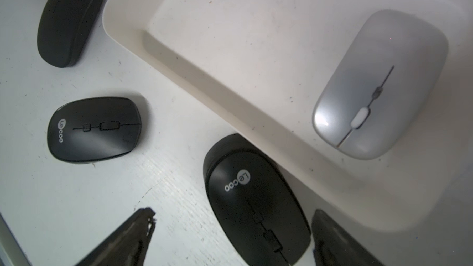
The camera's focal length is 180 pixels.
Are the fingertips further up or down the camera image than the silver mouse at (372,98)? The fingertips are further down in the camera image.
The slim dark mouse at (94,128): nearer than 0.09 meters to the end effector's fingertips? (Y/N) N
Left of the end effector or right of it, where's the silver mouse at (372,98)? The answer is right.
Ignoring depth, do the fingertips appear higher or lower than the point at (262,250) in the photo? The fingertips are higher in the photo.
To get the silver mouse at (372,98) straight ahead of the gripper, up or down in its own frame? Shift up.
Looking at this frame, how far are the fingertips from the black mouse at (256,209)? Estimated at 1.4 inches.
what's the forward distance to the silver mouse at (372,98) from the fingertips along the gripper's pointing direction 2.3 inches in the pointing direction.
